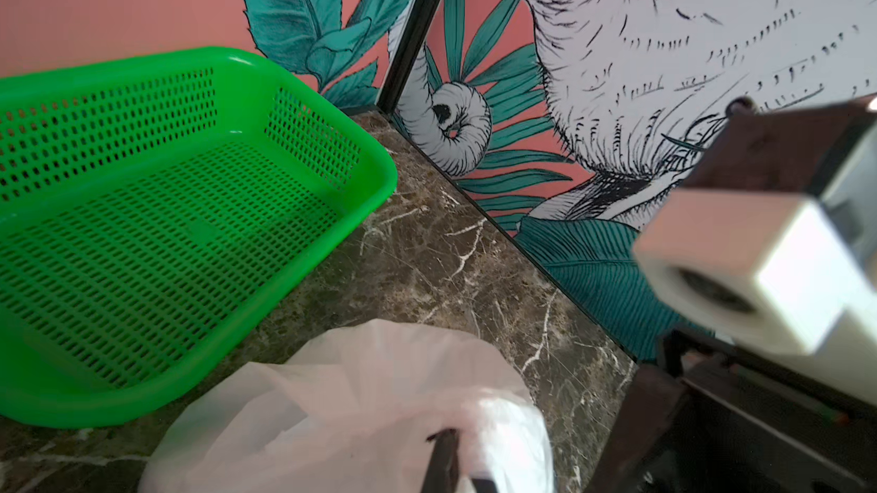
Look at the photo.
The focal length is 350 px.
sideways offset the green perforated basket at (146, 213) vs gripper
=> My estimate is 311 millimetres left.
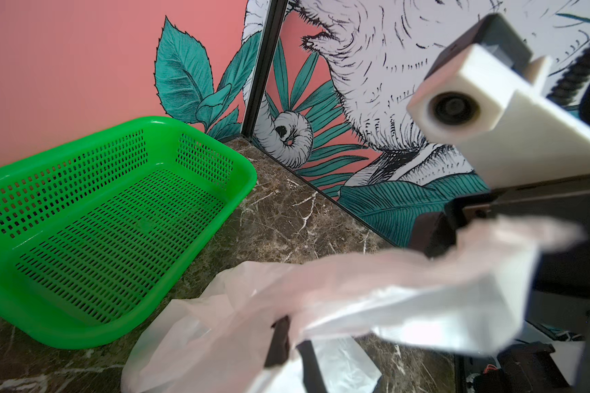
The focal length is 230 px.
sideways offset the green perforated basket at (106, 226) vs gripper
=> My estimate is 302 millimetres left.
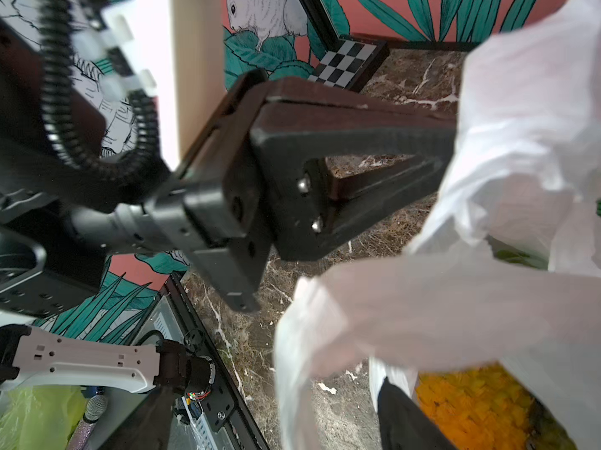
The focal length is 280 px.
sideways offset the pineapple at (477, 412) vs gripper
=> My estimate is 195 millimetres right.
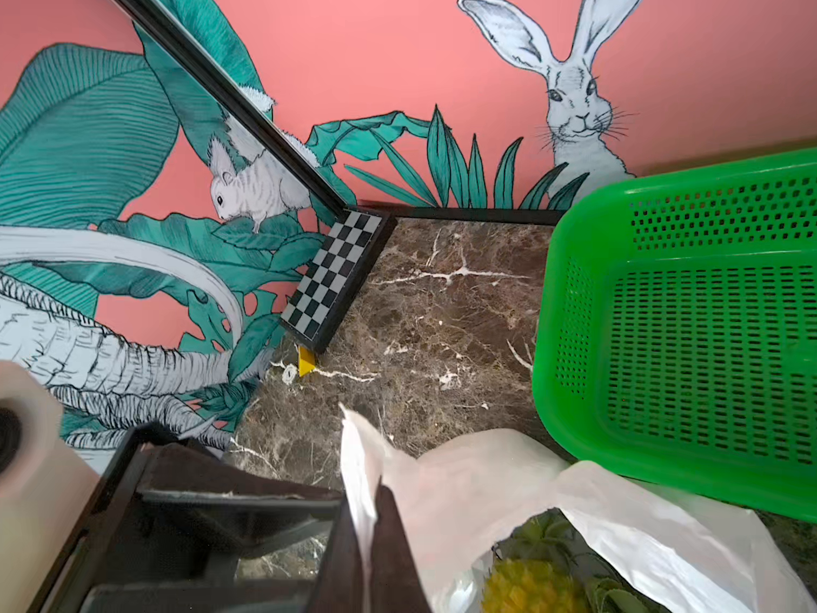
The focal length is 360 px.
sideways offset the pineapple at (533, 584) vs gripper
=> My estimate is 138 millimetres right.
